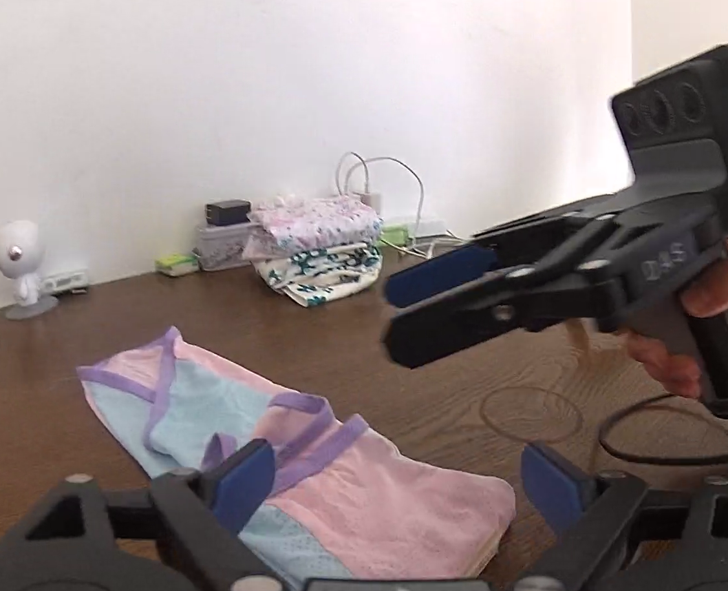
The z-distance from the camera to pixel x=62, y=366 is 416 mm.
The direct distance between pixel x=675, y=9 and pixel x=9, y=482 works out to 1642 mm.
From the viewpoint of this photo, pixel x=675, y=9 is 976 mm away.
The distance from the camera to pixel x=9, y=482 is 248 mm.
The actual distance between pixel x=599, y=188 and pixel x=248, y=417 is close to 1230 mm.
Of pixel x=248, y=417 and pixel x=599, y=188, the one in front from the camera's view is pixel x=248, y=417.
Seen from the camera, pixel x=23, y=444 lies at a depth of 291 mm.
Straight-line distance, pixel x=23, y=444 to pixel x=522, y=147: 1078 mm.
